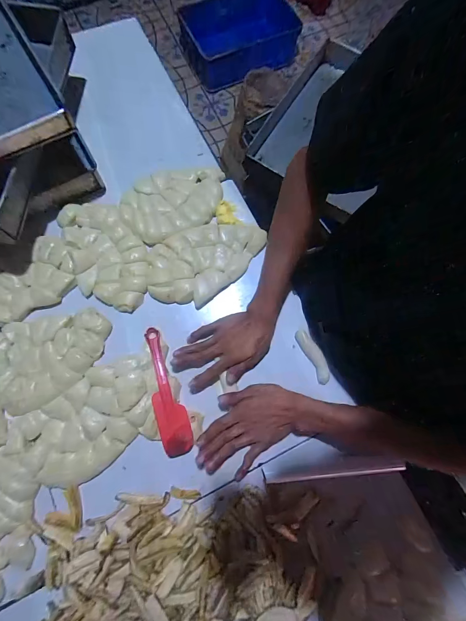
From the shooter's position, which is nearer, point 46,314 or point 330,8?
point 46,314

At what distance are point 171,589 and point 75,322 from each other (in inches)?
15.89

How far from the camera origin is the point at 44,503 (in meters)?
0.43

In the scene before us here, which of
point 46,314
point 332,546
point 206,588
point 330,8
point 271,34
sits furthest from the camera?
point 271,34

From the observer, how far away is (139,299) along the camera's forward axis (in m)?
0.52

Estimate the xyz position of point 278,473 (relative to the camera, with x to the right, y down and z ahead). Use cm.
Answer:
(7.0, 25.0, 44.8)

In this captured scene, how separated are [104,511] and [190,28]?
239.4 cm

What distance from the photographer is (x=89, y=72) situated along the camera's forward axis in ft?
2.15

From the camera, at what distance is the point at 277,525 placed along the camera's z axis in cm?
43.2

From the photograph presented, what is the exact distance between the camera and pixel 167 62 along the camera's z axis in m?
1.78

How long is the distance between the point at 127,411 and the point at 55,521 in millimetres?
180

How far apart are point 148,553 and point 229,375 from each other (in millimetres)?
267

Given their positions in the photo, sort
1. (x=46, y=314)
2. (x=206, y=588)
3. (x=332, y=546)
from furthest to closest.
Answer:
(x=46, y=314) → (x=332, y=546) → (x=206, y=588)

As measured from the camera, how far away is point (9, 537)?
0.42m

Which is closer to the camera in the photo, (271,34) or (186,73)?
(186,73)

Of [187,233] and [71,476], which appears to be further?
[187,233]

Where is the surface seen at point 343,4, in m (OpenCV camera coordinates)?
(0.692, -1.908, 1.829)

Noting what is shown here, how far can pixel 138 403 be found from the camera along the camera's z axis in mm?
461

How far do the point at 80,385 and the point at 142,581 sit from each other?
0.29 metres

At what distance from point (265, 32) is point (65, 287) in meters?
2.58

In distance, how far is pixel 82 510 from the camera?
1.427 ft

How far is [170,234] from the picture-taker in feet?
1.78

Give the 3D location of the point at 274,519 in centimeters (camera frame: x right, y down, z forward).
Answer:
(6.2, 31.2, 43.7)
